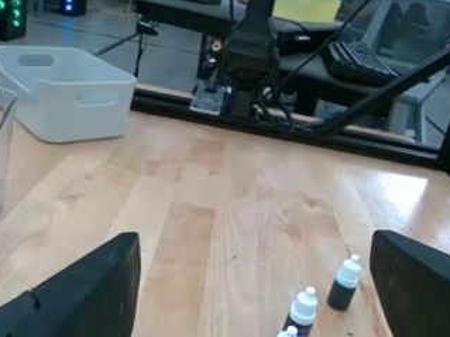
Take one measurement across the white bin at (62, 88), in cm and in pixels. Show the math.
Real span ≈ 16.1 cm
Edges: (12, 93), (131, 97)
Span in the image = √((131 - 12)² + (97 - 93)²) = 119 px
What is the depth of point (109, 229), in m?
0.43
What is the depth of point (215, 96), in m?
0.84
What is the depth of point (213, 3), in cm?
119.5
